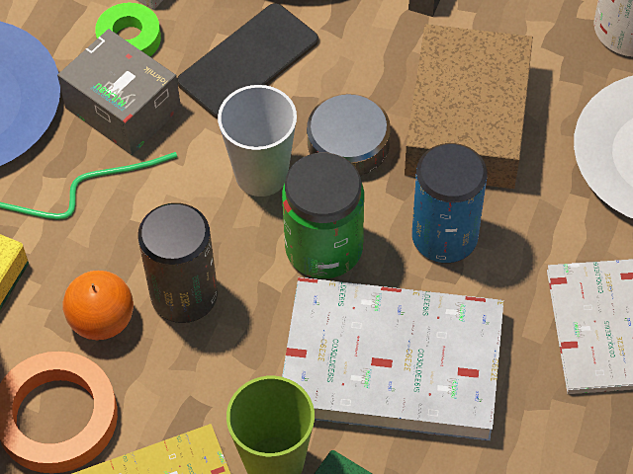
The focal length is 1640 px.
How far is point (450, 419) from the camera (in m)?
1.506
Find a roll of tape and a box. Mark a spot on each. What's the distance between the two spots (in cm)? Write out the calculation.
Roll of tape: pixel (134, 19), depth ≈ 176.3 cm
Box: pixel (471, 98), depth ≈ 165.6 cm
Difference in the image plane ≈ 36.4 cm
Depth difference = 176.3 - 165.6 = 10.7 cm
Straight-line distance = √(difference in the image plane² + depth difference²) = √(36.4² + 10.7²) = 37.9 cm
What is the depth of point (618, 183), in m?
1.657
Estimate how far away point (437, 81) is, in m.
1.667
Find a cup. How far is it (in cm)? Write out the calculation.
Position in the image: (271, 425)
Opposite edges: (227, 425), (313, 425)
Span in pixels = 313 - 227 = 86 px
Real span ≈ 7.5 cm
Distance = focal length × real span / span in pixels = 1640 × 7.5 / 86 = 143.0 cm
